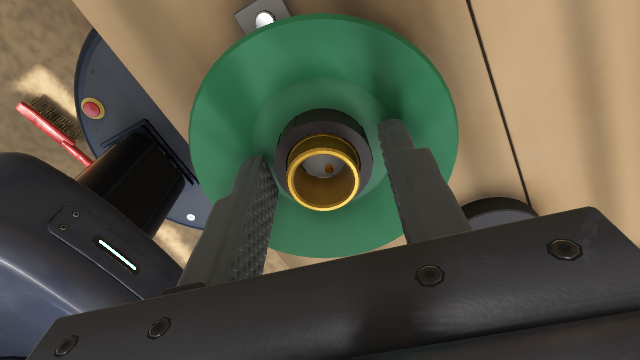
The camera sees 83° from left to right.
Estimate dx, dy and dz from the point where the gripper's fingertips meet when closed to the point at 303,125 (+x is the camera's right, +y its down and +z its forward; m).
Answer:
(-0.009, -0.012, -0.015)

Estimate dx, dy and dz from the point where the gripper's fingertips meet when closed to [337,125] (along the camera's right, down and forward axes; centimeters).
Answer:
(0.5, -1.2, -1.5)

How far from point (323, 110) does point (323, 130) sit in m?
0.012

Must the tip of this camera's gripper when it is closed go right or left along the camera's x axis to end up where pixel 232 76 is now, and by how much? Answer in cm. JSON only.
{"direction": "left", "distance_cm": 3.6}

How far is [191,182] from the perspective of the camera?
0.845m

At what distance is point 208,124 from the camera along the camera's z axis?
5.84 inches

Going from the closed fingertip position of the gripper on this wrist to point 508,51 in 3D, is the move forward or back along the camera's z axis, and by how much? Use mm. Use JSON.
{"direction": "forward", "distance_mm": 20}

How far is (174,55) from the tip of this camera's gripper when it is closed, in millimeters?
93

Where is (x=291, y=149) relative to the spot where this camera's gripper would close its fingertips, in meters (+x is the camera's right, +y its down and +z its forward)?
(-0.014, -0.004, -0.005)

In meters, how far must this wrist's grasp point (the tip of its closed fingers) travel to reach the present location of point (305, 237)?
0.046

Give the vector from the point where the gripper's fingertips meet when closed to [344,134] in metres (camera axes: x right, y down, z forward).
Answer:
(0.007, -0.009, -0.013)

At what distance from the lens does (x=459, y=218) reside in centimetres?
8.7

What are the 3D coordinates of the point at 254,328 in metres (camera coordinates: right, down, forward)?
(-0.011, 0.025, 0.061)

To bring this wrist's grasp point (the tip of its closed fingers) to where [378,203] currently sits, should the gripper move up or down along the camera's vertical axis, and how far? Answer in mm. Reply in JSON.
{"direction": "down", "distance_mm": 20}

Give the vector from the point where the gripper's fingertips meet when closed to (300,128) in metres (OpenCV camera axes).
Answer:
(-0.010, -0.011, -0.014)

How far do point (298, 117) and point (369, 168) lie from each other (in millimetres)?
36

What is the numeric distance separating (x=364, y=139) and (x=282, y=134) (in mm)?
34

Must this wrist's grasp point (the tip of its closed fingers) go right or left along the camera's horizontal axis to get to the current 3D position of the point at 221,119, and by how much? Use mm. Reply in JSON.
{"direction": "left", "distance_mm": 43}

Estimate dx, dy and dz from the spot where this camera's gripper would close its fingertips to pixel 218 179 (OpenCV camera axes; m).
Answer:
(-0.048, 0.009, 0.007)

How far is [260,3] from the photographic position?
0.162 meters
